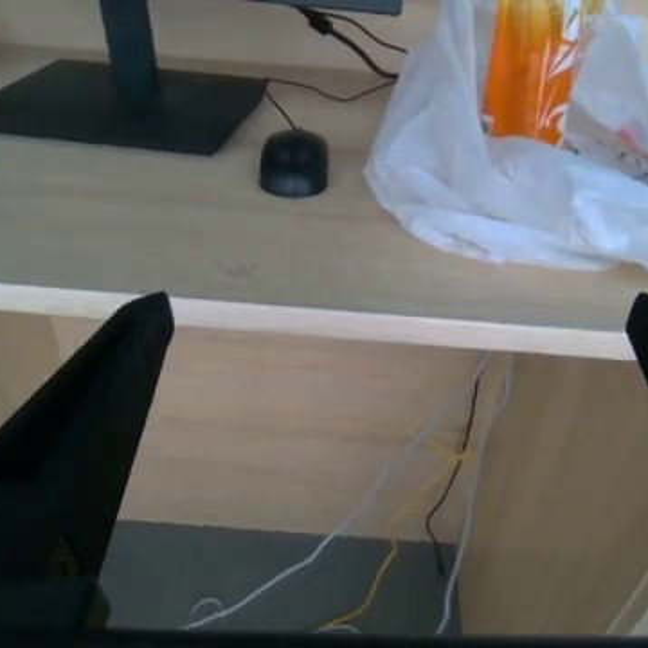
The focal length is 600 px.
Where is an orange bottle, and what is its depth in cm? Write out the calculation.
Pixel: (544, 26)
Edge pixels: (490, 59), (577, 72)
Span in the image = √((577 - 490)² + (72 - 59)²) = 88 px
Physical span ≈ 5.9 cm
Depth = focal length × physical span / span in the image = 600 × 5.9 / 88 = 40.2 cm
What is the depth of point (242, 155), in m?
0.482
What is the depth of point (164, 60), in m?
0.674
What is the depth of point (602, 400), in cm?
58.7
